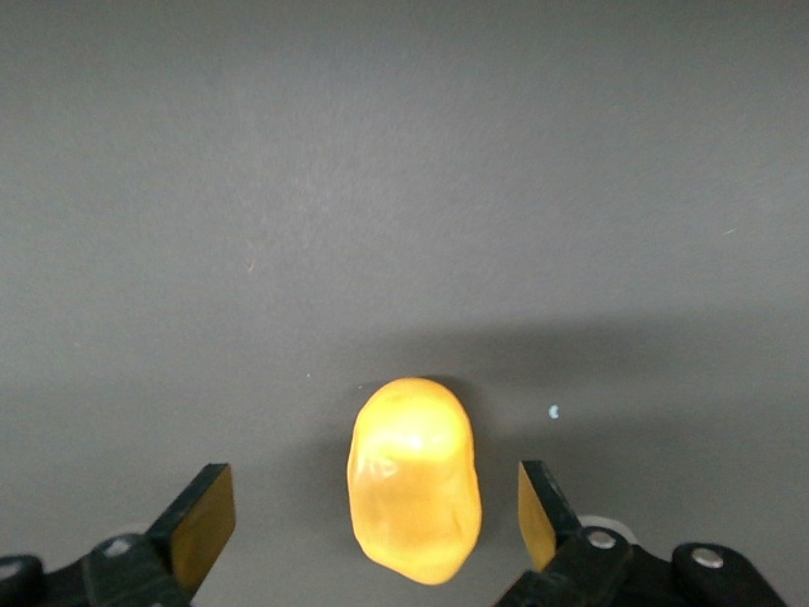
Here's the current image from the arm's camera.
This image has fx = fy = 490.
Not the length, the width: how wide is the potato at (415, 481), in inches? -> 2.2 inches wide.
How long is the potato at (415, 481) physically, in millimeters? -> Roughly 88 millimeters.
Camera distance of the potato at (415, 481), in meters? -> 0.202 meters, roughly.
